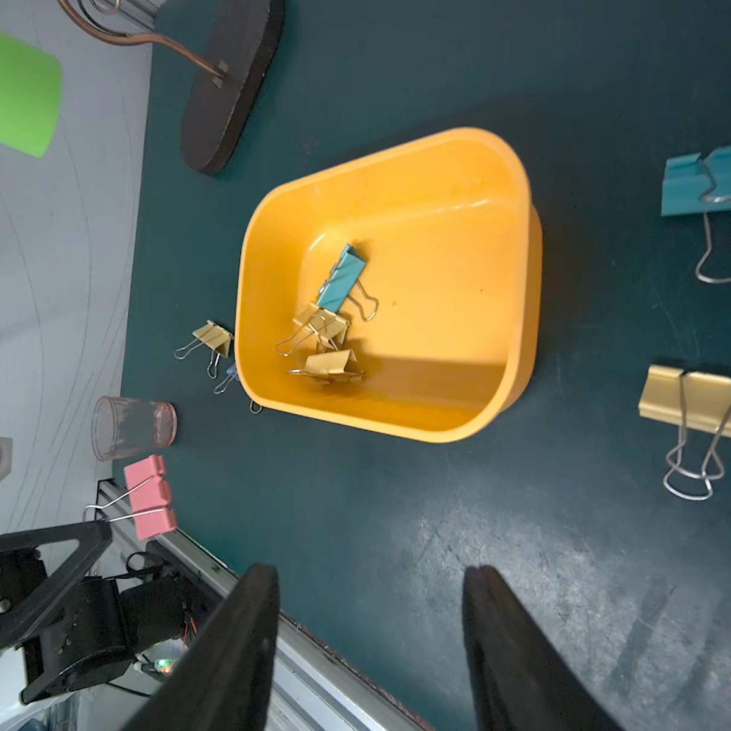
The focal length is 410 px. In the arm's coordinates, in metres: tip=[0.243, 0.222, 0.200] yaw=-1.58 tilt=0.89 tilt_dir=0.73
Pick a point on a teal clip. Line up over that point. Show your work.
Teal clip: pixel (341, 278)
Spot straight below the gripper: (567, 491)
Offset right in the picture ≈ -0.159 m
Offset up in the picture ≈ 0.148 m
Picture right, in the arm's axes = (cos(yaw), sin(yaw)) = (cos(-1.58), sin(-1.58)) = (-0.009, -1.000)
Picture up, in the arm's axes = (-sin(yaw), cos(yaw)) = (1.000, -0.009)
Move = offset right × picture right + offset up × picture up = -0.159 × (-0.009, -1.000) + 0.148 × (1.000, -0.009) = (0.149, 0.158) m
Target = tip + move = (0.243, 0.222) + (0.149, 0.158) = (0.392, 0.380) m
Distance to move = √(0.149² + 0.158²) = 0.217 m
Lined up already (within 0.02 m)? 0.217 ≥ 0.02, so no
